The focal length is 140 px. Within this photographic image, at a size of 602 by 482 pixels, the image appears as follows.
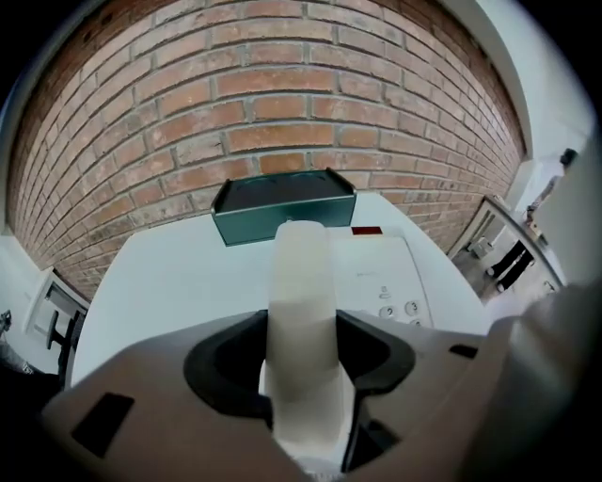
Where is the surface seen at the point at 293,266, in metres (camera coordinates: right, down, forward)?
(-0.007, 0.021, 0.115)

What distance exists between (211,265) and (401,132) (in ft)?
1.809

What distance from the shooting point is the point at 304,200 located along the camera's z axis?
0.229 m

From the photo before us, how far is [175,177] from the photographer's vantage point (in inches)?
9.97

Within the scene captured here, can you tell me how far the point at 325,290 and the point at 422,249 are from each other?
0.254 m

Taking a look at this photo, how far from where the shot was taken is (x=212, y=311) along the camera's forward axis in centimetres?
16.5

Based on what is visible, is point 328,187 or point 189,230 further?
point 189,230

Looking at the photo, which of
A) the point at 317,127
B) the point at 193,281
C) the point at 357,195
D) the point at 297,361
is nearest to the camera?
the point at 297,361

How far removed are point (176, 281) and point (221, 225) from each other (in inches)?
5.13

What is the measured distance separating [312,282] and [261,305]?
10.2 centimetres

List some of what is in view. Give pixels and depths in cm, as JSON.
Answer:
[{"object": "dark box", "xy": [283, 208], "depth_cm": 22.6}, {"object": "handset", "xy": [301, 268], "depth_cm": 11.4}]

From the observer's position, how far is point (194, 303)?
0.560 feet

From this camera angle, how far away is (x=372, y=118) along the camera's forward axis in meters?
0.255

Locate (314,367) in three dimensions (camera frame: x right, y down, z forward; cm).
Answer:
(1.0, 9.2, 8.3)

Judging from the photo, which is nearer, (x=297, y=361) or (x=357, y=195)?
(x=297, y=361)

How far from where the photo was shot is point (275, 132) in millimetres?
252

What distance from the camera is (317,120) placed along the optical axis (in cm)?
25.0

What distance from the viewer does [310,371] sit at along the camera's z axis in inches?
3.22
